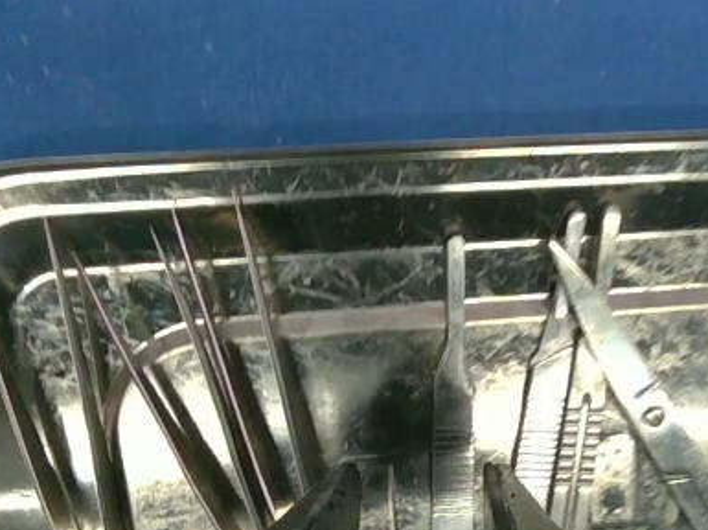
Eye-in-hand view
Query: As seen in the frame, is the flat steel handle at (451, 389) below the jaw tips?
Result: no
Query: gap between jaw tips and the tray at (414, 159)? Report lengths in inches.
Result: 2.5 inches
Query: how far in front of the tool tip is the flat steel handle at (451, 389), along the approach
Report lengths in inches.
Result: 0.9 inches
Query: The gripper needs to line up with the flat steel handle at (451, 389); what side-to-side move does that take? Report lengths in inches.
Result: 0.2 inches right
